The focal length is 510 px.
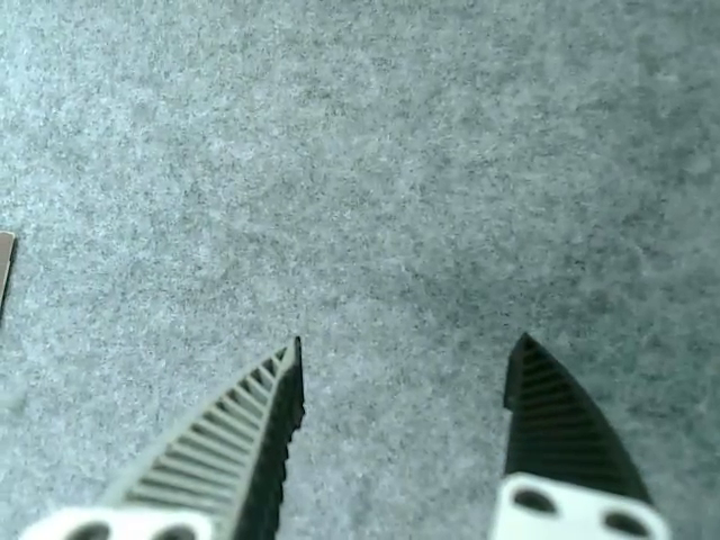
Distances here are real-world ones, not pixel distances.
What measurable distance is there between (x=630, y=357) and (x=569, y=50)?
0.10 metres

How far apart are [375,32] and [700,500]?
0.18m

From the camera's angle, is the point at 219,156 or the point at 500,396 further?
the point at 219,156

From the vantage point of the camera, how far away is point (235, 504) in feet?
0.26

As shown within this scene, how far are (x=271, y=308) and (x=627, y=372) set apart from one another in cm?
11.8

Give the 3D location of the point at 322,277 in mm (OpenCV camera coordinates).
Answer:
(-13, 1, 178)

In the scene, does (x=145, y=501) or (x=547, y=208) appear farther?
(x=547, y=208)

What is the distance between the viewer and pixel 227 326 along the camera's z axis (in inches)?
7.62

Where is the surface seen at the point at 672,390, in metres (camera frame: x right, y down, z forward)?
(0.096, 0.035, 0.155)

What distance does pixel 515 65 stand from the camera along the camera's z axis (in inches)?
6.72

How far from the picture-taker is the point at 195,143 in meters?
0.20

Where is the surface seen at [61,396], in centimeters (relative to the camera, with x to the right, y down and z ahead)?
(-12.1, 5.0, 20.8)

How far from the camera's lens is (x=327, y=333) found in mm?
176

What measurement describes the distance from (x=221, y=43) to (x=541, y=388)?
0.571 ft

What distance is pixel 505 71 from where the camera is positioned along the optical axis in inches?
6.74

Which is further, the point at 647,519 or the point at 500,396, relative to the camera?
the point at 500,396

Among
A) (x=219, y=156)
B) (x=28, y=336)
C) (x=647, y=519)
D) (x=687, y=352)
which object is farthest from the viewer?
(x=28, y=336)

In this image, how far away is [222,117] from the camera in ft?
0.65

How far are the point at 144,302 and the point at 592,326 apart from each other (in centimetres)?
16.5

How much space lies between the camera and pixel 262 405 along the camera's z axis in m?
0.10

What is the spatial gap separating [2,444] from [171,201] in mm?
132

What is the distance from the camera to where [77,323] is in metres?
0.21

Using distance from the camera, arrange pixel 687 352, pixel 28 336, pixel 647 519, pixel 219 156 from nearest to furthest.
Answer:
pixel 647 519, pixel 687 352, pixel 219 156, pixel 28 336
